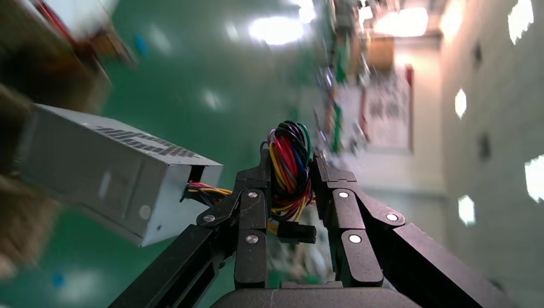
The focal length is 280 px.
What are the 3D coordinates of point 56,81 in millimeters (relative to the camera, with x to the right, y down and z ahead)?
(-297, -104, 377)

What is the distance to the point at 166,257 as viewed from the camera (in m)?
0.080

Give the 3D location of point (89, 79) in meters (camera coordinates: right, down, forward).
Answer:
(-0.246, -0.103, 0.370)

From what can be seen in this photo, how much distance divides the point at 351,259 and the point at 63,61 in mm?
444

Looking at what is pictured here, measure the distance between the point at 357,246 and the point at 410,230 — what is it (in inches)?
0.84

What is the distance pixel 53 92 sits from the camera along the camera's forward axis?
1.250 feet

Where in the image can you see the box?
(109, 170)

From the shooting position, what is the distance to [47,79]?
37.8 centimetres

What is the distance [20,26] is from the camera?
0.314 metres

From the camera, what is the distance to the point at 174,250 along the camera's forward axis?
0.271 feet

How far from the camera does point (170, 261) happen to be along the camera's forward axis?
7.8cm

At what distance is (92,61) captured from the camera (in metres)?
0.369

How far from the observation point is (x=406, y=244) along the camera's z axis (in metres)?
0.085
